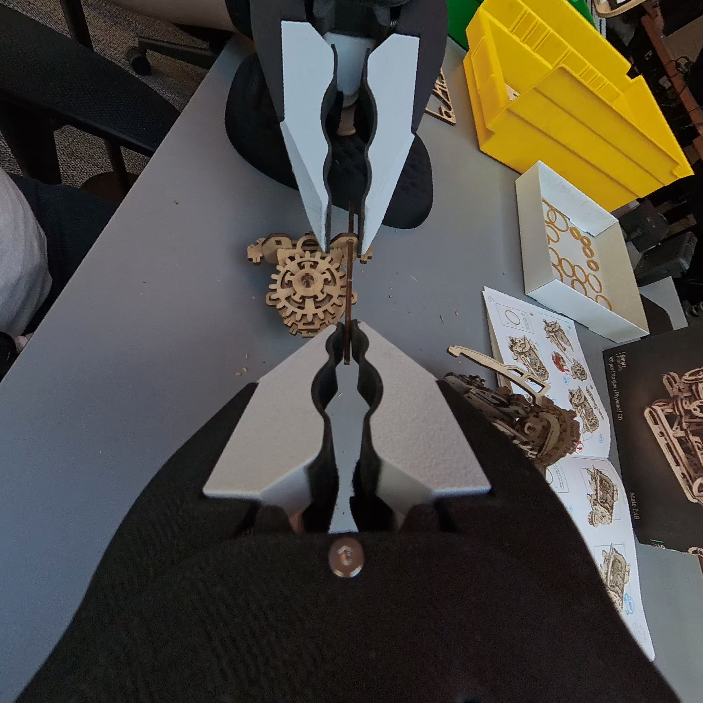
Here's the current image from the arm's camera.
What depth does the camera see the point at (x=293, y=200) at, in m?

roughly 0.227 m

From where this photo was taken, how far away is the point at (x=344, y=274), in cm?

roughly 16.5 cm

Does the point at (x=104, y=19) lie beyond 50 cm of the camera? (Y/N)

Y

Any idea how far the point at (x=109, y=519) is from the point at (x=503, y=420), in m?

roughly 0.229 m

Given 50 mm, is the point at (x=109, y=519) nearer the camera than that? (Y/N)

N

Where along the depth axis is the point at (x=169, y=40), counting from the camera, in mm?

roughly 1116 mm

